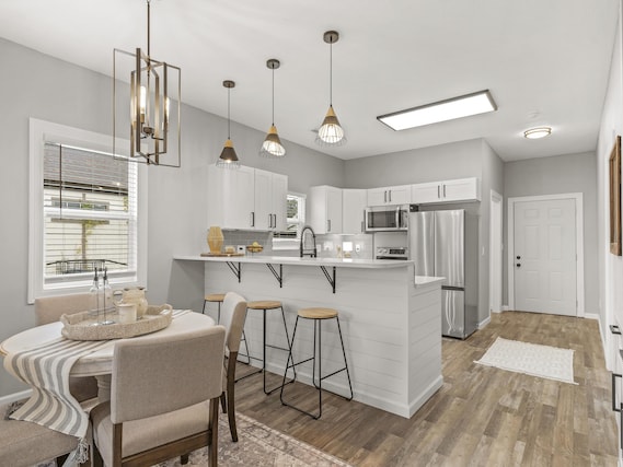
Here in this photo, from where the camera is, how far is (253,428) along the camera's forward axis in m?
2.48

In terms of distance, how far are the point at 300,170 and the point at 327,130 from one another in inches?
125

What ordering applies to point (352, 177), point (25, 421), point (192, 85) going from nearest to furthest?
point (25, 421), point (192, 85), point (352, 177)

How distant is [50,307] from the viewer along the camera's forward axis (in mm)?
2324

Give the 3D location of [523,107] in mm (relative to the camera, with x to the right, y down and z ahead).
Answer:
(2340, -1390, 4167)

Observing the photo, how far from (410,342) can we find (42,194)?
314 centimetres

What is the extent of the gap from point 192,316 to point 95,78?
249 centimetres

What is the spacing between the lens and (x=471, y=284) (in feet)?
16.9

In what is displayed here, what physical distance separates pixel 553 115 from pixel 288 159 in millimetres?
3379

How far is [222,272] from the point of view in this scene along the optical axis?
4.00 meters

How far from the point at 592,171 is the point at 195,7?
21.5ft

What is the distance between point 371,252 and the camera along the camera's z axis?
6.21 meters

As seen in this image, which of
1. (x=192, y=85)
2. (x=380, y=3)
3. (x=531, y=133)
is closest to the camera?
(x=380, y=3)

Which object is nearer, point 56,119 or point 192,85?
point 56,119

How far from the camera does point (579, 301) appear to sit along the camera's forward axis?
6291 mm

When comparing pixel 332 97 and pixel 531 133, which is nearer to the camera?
pixel 332 97

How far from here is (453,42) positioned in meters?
2.83

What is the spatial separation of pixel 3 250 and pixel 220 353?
7.48ft

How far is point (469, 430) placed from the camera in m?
2.53

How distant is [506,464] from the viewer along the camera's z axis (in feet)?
7.12

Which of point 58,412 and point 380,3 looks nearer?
point 58,412

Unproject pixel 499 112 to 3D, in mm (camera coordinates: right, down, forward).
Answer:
(2140, -1384, 4288)

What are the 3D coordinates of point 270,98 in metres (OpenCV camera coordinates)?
(-0.44, -1.44, 3.95)
